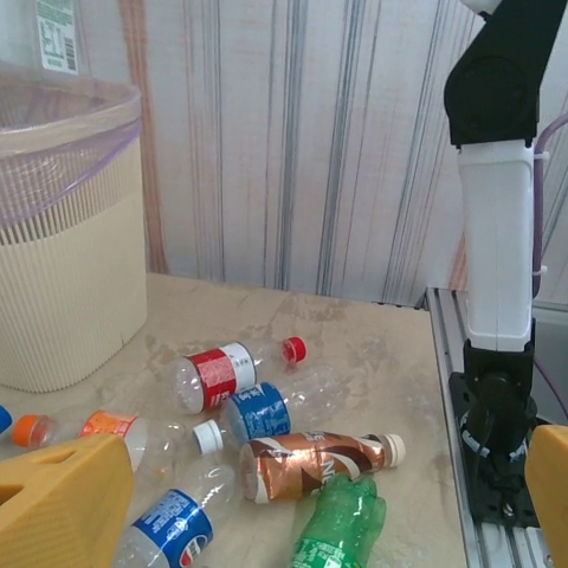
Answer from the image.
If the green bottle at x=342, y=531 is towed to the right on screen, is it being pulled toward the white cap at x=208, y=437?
no

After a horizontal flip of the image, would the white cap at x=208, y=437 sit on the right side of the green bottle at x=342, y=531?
yes

